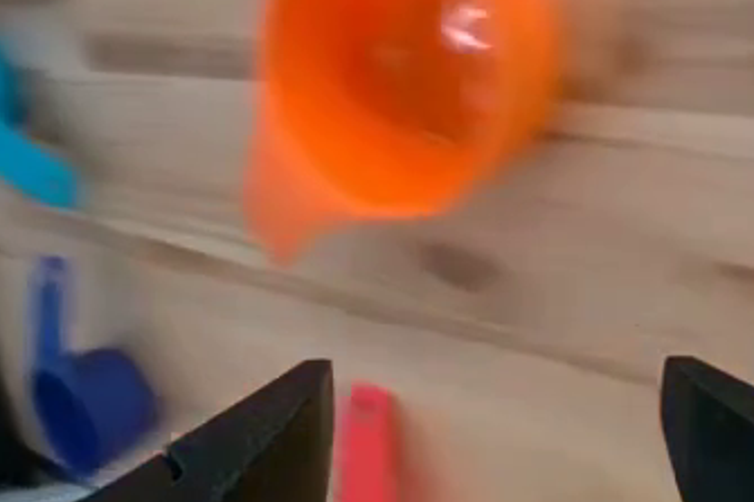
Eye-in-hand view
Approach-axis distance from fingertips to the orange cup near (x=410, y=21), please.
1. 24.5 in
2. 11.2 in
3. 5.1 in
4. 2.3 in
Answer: 3.
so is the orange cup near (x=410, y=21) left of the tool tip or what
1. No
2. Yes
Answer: 2.
